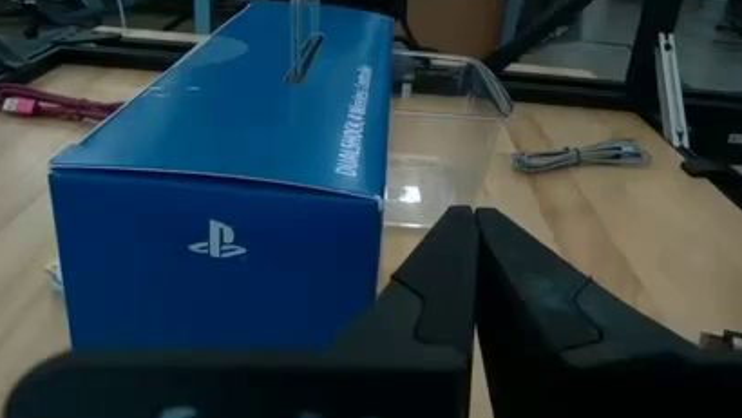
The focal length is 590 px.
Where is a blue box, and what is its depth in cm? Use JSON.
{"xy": [216, 190], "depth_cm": 11.6}
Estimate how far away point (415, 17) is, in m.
2.32
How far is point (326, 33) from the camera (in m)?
0.23
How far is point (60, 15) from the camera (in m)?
3.14
